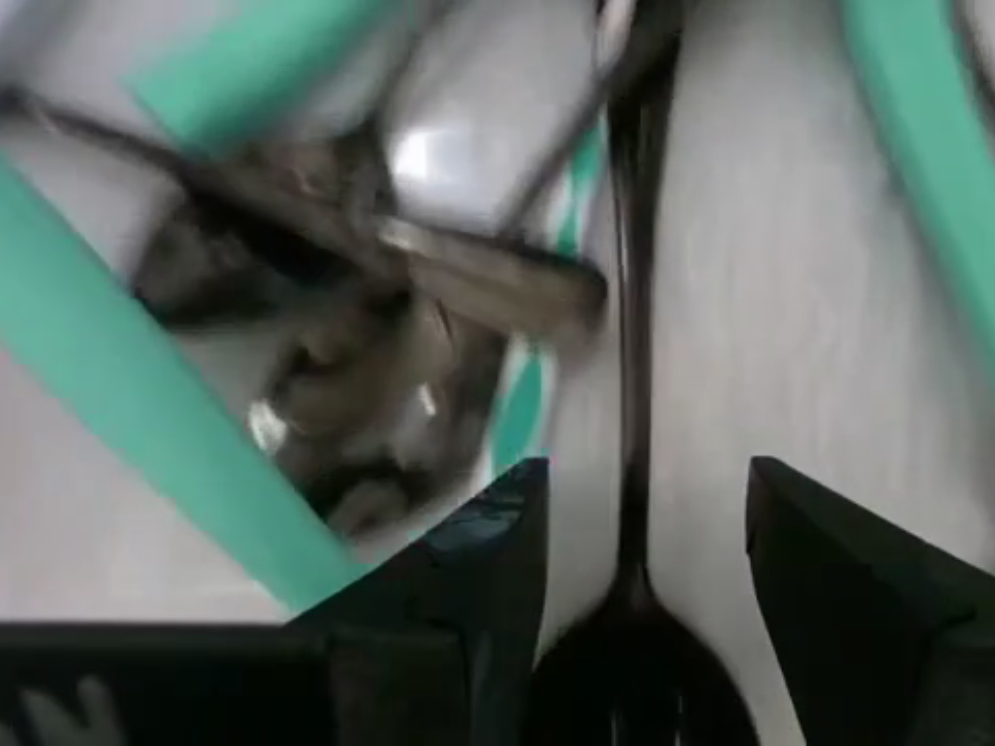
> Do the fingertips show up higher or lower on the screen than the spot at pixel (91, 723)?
Higher.
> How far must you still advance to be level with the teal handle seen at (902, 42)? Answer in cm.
6.1 cm.
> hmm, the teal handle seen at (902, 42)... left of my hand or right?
Right.
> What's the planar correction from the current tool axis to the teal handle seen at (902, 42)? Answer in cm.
5.8 cm right, 7.4 cm up.
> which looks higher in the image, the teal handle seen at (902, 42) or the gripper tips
The teal handle seen at (902, 42).
